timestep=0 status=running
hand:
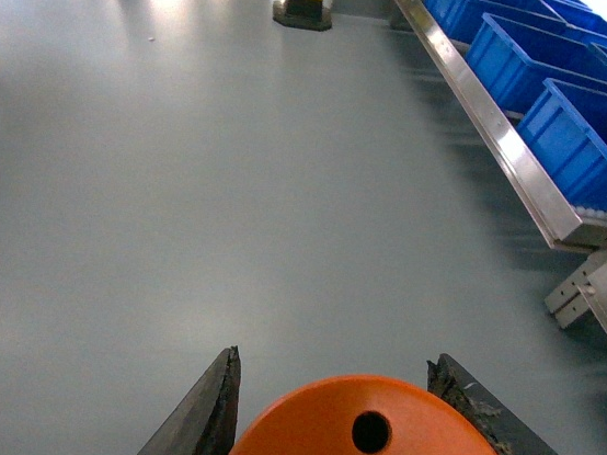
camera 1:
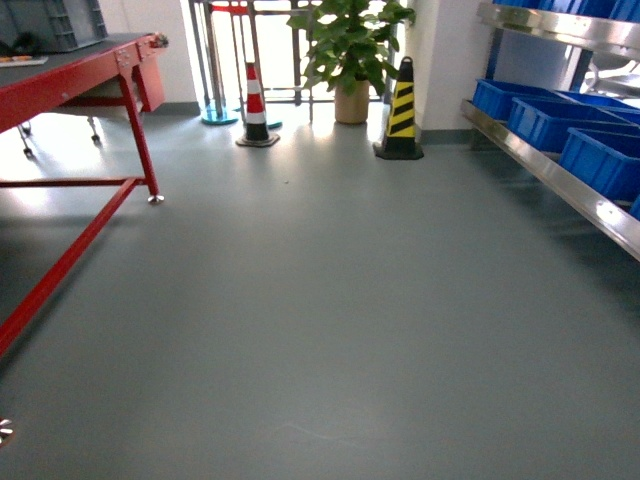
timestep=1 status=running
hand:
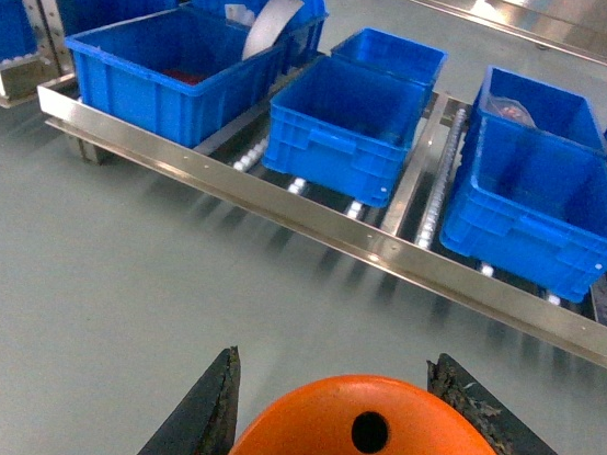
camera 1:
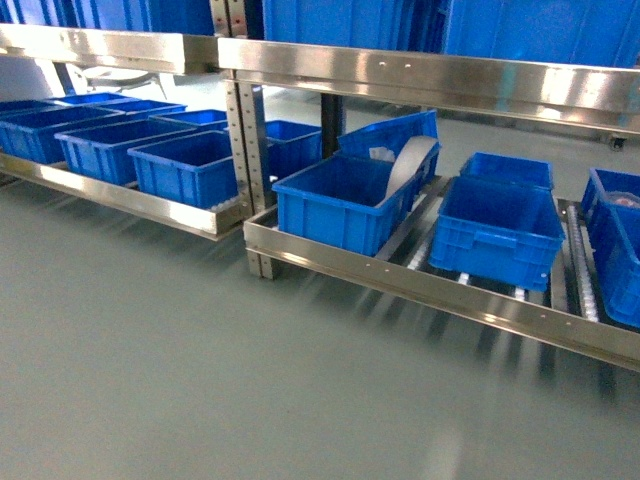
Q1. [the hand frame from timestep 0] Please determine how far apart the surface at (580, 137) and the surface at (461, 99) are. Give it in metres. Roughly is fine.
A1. 0.5 meters

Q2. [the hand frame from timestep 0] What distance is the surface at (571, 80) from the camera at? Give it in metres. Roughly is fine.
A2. 1.4 meters

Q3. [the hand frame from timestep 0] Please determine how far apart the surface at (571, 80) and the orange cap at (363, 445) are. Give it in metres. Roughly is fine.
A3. 1.7 meters

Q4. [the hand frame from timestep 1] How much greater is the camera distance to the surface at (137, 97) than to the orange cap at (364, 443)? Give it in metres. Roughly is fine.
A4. 1.0 meters

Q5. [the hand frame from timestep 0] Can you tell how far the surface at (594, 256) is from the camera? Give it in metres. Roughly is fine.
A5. 1.2 meters

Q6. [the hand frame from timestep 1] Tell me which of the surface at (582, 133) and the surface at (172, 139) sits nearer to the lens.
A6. the surface at (172, 139)

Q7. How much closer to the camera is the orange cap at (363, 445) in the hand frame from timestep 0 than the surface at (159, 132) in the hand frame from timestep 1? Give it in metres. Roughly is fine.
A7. 1.0 meters

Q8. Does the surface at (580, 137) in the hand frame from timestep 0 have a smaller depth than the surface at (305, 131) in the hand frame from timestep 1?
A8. no

